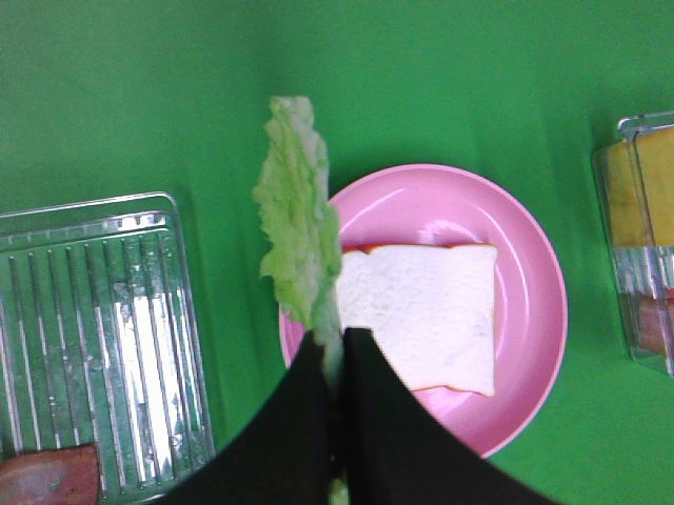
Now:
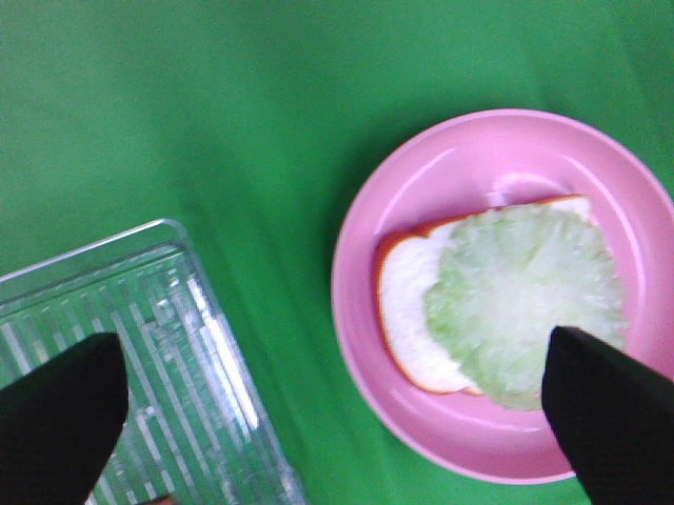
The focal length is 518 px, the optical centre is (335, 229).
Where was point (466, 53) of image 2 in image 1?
[425, 118]
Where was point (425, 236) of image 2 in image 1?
[367, 252]
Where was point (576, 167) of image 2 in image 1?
[495, 225]
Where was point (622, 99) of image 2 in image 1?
[539, 180]
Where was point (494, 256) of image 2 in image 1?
[419, 280]
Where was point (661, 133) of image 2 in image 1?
[565, 213]
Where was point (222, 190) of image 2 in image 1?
[207, 184]
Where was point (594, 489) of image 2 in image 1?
on the gripper
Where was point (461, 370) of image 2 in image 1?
hidden
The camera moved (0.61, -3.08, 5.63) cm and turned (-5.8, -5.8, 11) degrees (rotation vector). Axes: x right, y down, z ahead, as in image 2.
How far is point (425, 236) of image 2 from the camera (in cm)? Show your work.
Match in image 1: (367, 252)
Lens distortion: small
With the camera's turn undone = (367, 252) rotated by (5.8, 5.8, -11) degrees = (419, 188)
Disparity in y = 188 - 236 = -48 px
Pixels from centre = 188 - 229 = -41 px
Depth = (focal length × move down - pixels from centre × move ahead) / disparity = (518 × (-3.08) - (-41) × 5.63) / (-48) = (-1595.44 - (-230.83)) / (-48) = -1364.61 / (-48) = 28.4 cm
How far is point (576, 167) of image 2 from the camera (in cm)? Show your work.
Match in image 1: (495, 225)
Lens distortion: small
With the camera's turn undone = (495, 225) rotated by (5.8, 5.8, -11) degrees = (547, 134)
Disparity in y = 134 - 167 = -33 px
Pixels from centre = 134 - 229 = -95 px
Depth = (focal length × move down - pixels from centre × move ahead) / disparity = (518 × (-3.08) - (-95) × 5.63) / (-33) = (-1595.44 - (-534.85)) / (-33) = -1060.59 / (-33) = 32.1 cm
